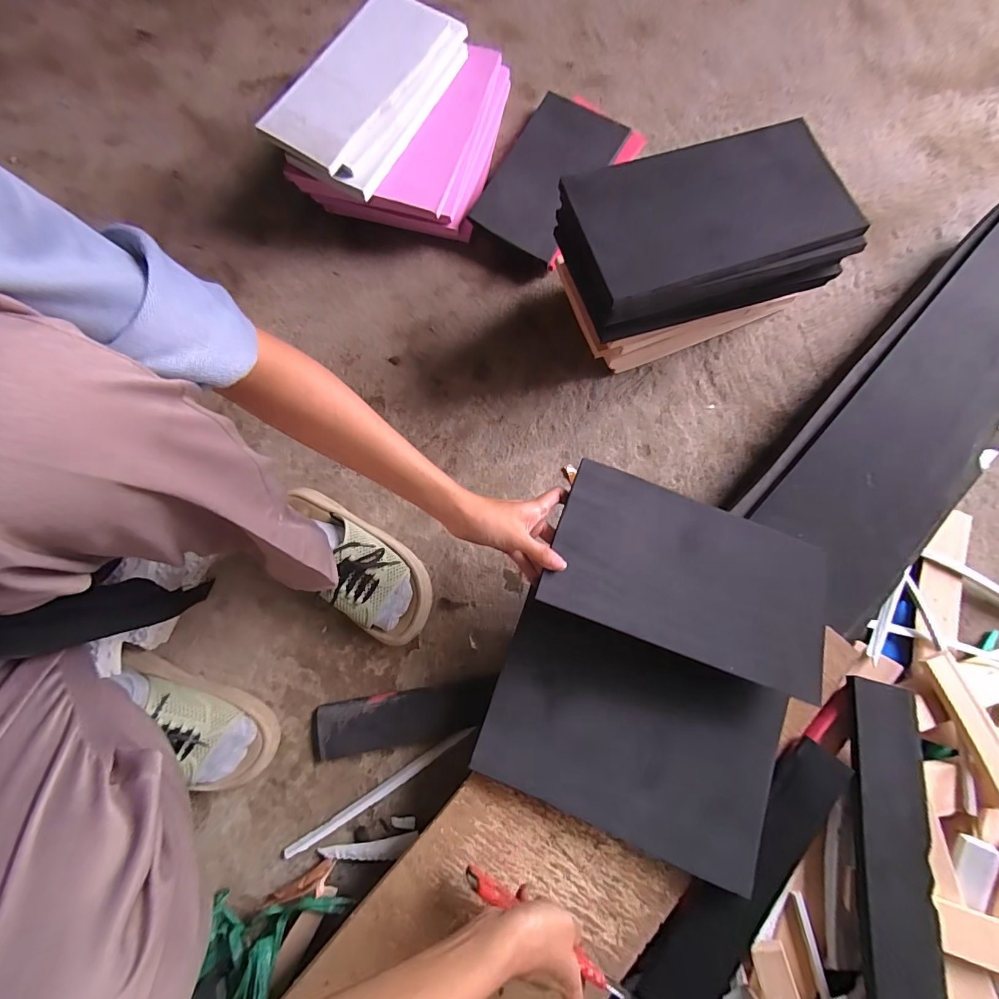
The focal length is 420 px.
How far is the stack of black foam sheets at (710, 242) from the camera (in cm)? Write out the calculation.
Edge pixels: (565, 264), (848, 190)
True span ≈ 32.6 cm
Span in pixels = √((848 - 565)² + (264 - 190)²) = 293 px
Depth = focal length · true span / span in pixels = 420 · 32.6 / 293 = 46.7 cm
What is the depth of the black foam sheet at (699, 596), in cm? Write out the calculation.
Edge pixels: (556, 528), (824, 629)
True span ≈ 28.1 cm
Span in pixels = √((824 - 556)² + (629 - 528)²) = 286 px
Depth = focal length · true span / span in pixels = 420 · 28.1 / 286 = 41.3 cm
